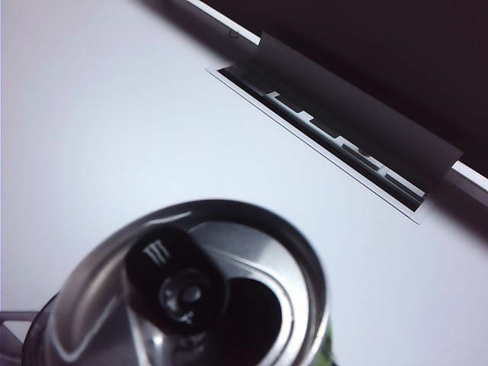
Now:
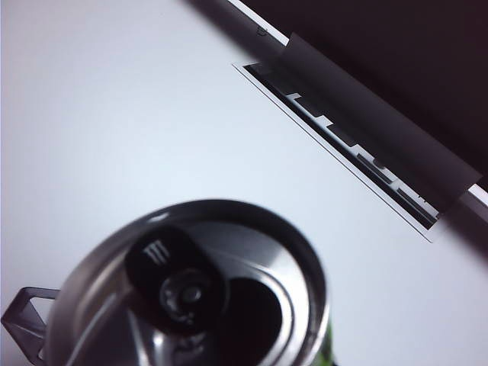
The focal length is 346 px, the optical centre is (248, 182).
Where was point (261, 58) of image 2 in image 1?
[235, 60]
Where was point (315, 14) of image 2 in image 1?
[283, 11]
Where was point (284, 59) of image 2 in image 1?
[258, 60]
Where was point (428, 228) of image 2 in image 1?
[414, 210]
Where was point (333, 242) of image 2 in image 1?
[323, 235]
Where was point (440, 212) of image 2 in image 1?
[426, 192]
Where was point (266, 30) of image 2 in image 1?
[238, 32]
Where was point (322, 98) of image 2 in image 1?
[299, 94]
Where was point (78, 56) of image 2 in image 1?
[50, 80]
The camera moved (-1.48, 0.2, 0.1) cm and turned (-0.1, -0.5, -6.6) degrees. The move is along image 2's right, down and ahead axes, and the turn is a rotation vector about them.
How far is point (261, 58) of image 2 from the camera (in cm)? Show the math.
Same point in image 1: (235, 60)
Lens distortion: small
Corrected for the turn = (235, 60) rotated by (0.1, 0.5, 6.6) degrees = (252, 59)
Disparity in x = 252 - 261 = -9 px, too small to triangulate
Depth by eye: about 61.1 cm
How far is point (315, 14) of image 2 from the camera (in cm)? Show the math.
Same point in image 1: (283, 11)
Lens distortion: small
Corrected for the turn = (283, 11) rotated by (0.1, 0.5, 6.6) degrees = (306, 15)
Disparity in x = 306 - 315 = -9 px, too small to triangulate
Depth by eye: about 56.9 cm
